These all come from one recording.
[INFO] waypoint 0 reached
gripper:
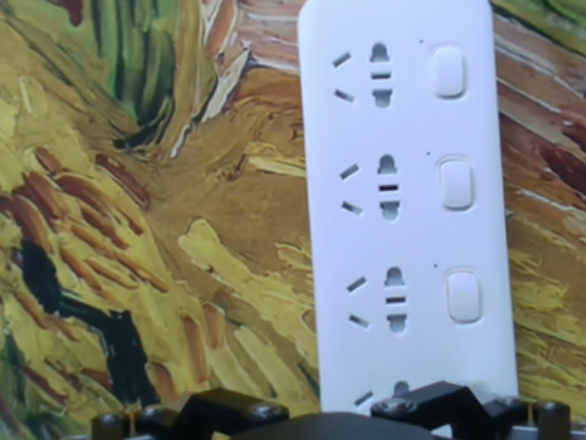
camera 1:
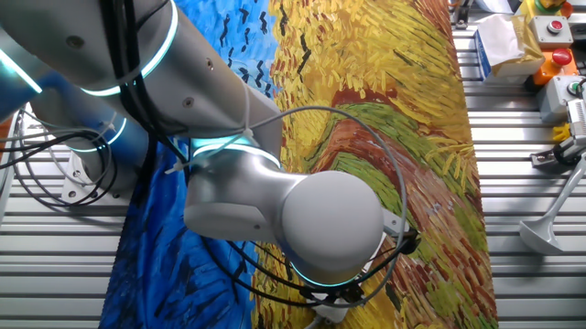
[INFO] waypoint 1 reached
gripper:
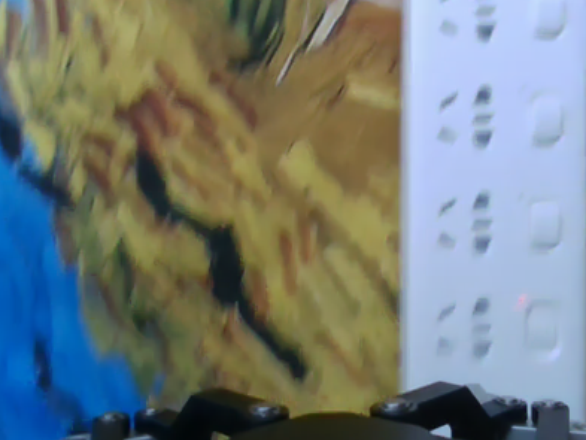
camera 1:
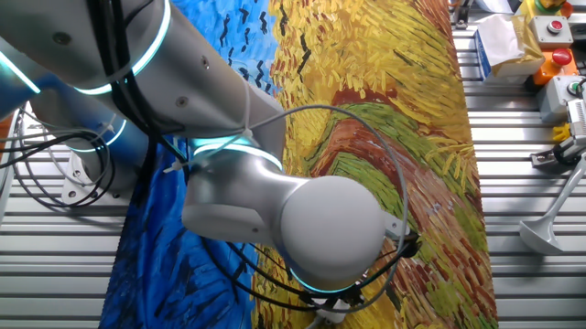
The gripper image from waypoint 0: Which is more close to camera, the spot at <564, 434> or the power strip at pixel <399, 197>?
spot at <564, 434>

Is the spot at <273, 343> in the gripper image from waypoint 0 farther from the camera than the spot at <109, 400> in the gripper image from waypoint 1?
no

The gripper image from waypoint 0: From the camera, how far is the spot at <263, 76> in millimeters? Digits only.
276

